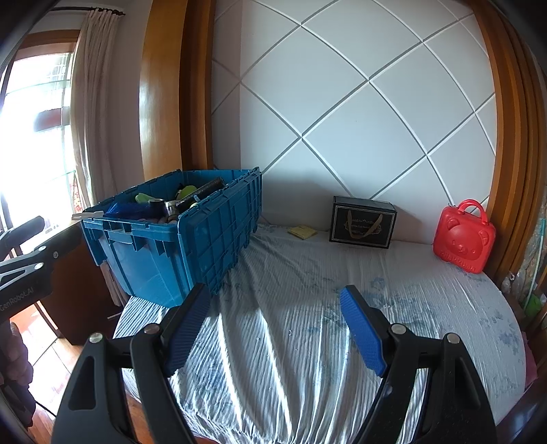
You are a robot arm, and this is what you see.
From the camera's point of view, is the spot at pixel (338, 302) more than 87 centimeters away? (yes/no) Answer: No
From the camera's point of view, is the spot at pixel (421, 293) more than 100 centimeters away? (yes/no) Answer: No
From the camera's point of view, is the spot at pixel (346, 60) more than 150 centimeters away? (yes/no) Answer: No
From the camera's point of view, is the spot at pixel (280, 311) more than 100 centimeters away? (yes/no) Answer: No
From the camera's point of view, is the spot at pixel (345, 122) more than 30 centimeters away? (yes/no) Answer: Yes
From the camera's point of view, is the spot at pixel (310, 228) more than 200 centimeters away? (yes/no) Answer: No
